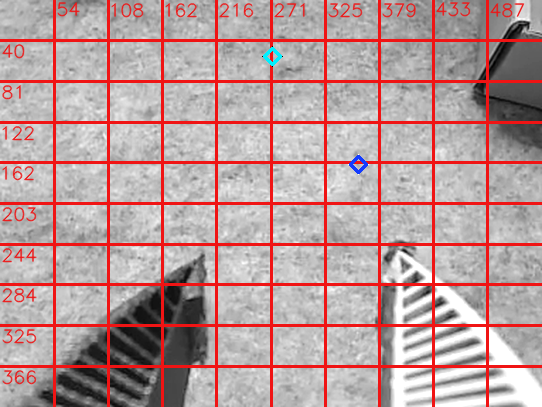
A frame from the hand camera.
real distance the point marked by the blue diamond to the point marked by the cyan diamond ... 60 mm.
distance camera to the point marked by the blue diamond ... 244 mm.
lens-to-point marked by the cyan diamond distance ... 264 mm.
